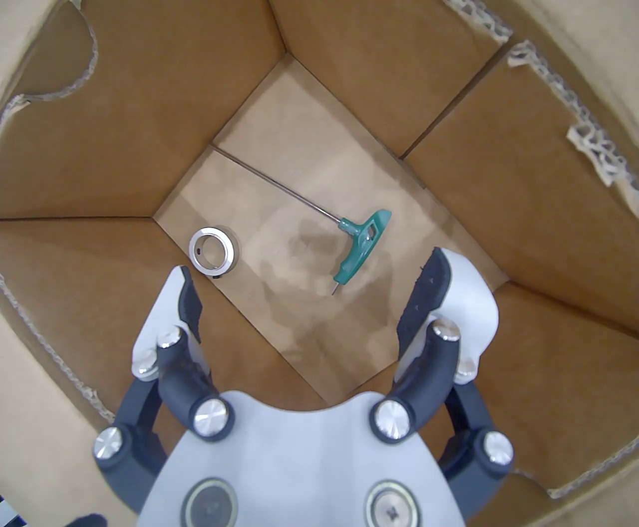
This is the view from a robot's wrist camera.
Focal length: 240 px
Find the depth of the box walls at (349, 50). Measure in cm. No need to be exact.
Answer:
14 centimetres
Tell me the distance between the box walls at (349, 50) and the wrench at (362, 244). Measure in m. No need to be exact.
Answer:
0.14 metres
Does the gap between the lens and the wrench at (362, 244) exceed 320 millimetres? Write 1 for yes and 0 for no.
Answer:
0
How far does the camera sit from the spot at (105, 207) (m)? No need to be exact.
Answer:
0.20 metres
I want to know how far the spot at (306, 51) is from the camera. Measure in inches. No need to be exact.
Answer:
7 inches
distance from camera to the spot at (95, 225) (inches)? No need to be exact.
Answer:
8 inches
